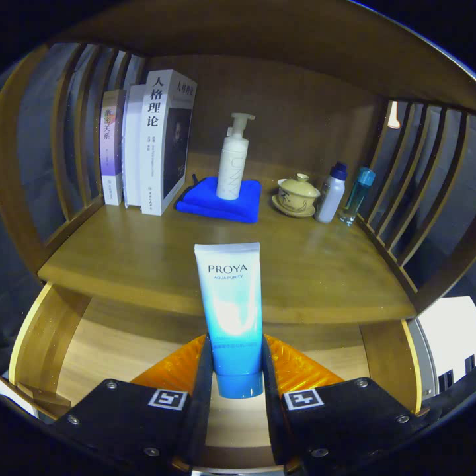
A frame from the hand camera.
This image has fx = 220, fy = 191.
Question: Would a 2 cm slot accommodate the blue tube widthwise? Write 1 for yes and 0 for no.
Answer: 0

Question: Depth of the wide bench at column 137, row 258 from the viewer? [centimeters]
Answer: I'd estimate 25.1 cm.

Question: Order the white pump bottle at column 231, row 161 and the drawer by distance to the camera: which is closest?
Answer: The drawer is the nearer one.

